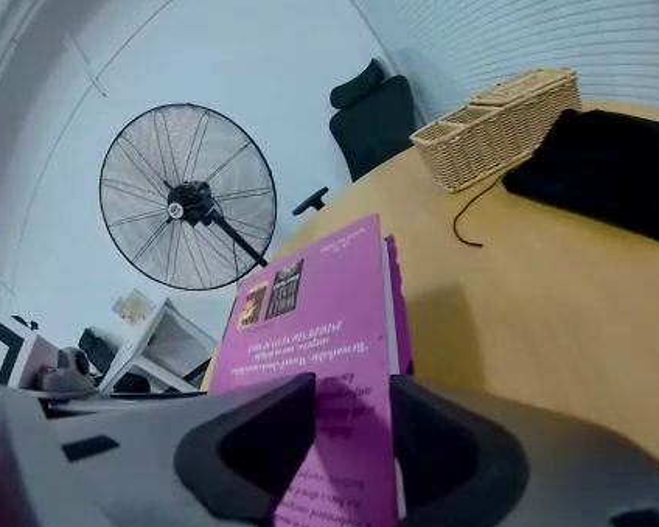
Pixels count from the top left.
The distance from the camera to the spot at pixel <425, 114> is 95 centimeters.
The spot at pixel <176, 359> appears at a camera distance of 187 centimeters.
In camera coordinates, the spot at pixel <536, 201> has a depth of 21 centimeters.
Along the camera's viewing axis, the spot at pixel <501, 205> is 24 centimeters out.
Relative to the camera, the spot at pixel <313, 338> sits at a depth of 13 centimeters.
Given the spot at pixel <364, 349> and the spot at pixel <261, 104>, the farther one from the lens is the spot at pixel <261, 104>.
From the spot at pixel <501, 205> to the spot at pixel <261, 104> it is 130 centimeters.
